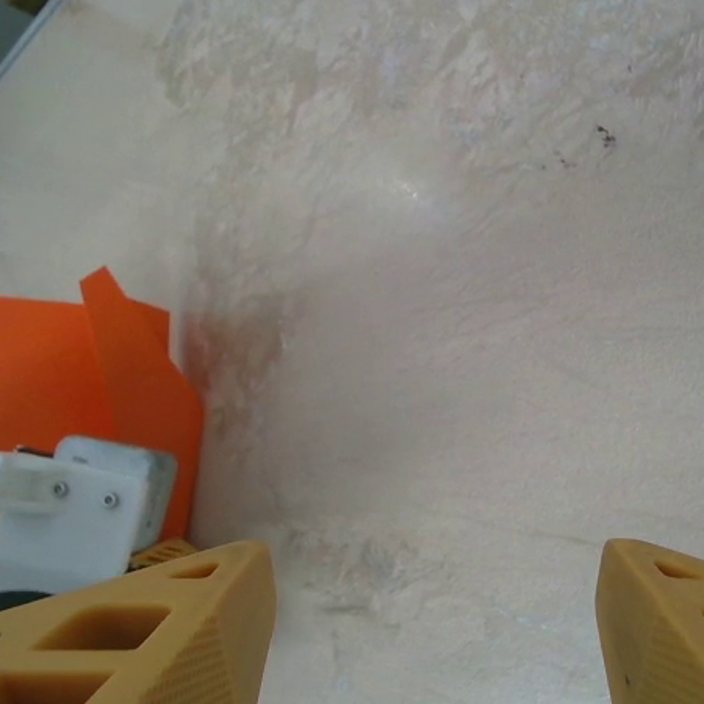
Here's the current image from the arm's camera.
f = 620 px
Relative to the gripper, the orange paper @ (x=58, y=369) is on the left.
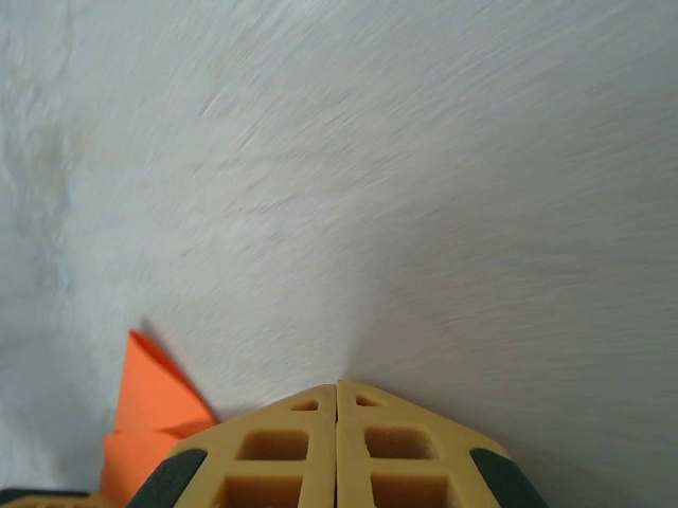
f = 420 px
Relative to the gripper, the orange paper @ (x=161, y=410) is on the left.
